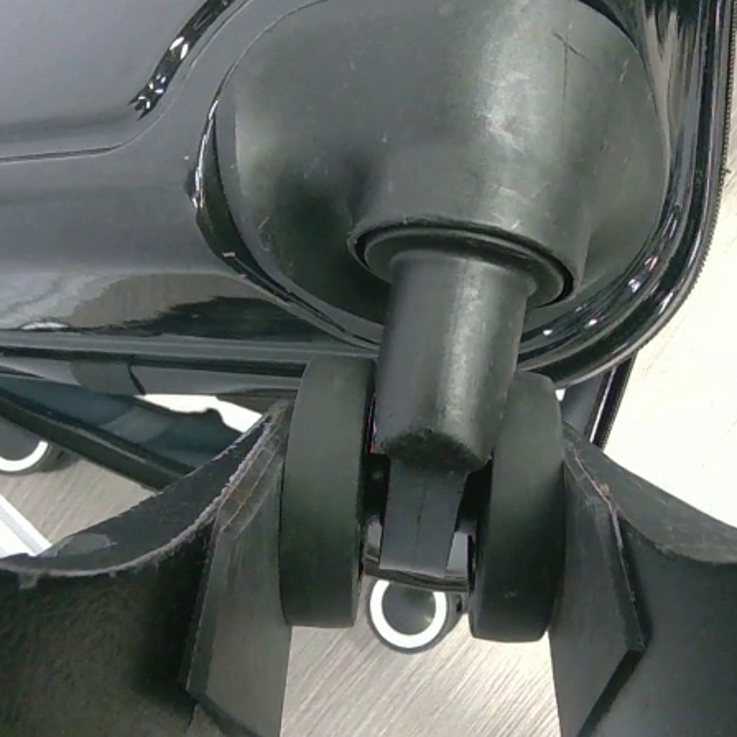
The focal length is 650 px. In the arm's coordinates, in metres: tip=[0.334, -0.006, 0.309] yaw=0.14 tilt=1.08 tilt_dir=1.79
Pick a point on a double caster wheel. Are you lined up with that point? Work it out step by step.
Double caster wheel: at (519, 535)
Where the gripper would land, going straight down: (419, 424)
Gap right in the image ≈ 0.022 m
Gap up in the image ≈ -0.022 m
Image right, in the arm's axes = (cos(yaw), sin(yaw)) = (cos(0.14), sin(0.14)) = (0.990, 0.140)
Image up, in the arm's axes = (-sin(yaw), cos(yaw)) = (-0.140, 0.990)
Move = gap right × image right + gap up × image up = 0.022 × (0.990, 0.140) + (-0.022) × (-0.140, 0.990) = (0.025, -0.019) m
Target = tip + move = (0.334, -0.006) + (0.025, -0.019) = (0.359, -0.025) m
Length of the move = √(0.025² + (-0.019)²) = 0.031 m
Lined up (within 0.02 m)? 0.031 ≥ 0.02, so no
